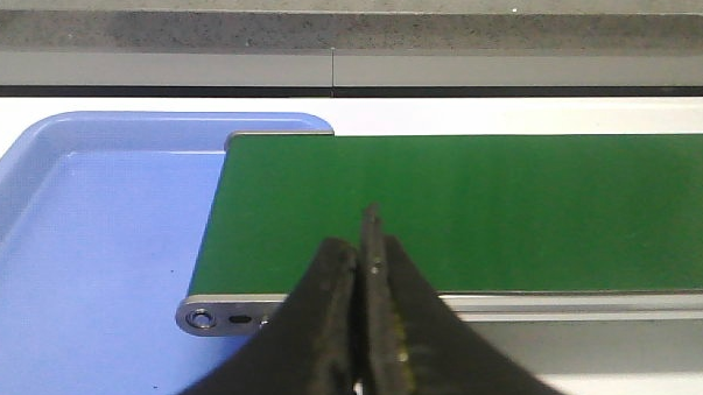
The left/right gap between the gripper fingers and the blue tray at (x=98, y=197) measures 20.0 centimetres to the left.
The along-axis distance from the fingertips to the blue tray works out to 31.9 centimetres.
